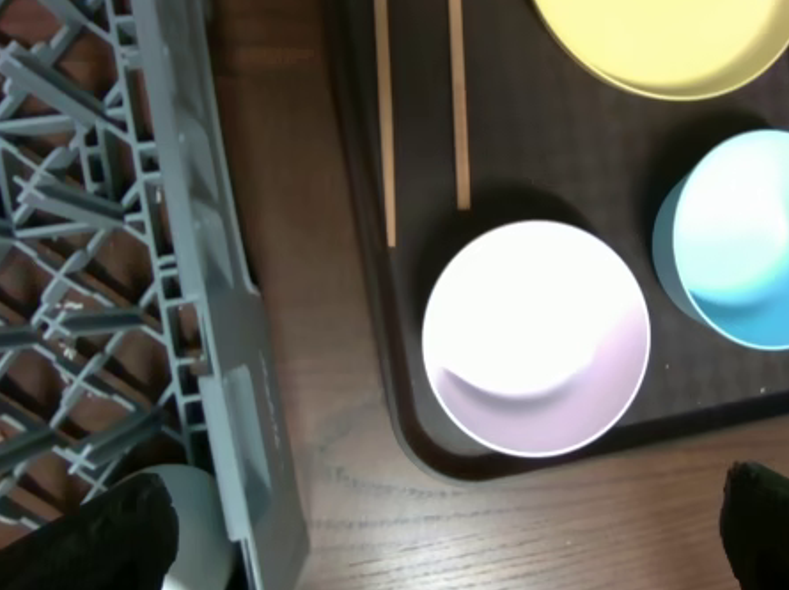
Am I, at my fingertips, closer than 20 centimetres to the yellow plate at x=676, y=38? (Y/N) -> N
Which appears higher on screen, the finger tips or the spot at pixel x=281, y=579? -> the finger tips
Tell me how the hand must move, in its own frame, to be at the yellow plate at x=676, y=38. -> 14.5 centimetres right / 6.1 centimetres up / 31.6 centimetres forward
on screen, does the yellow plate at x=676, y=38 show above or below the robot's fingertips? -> above
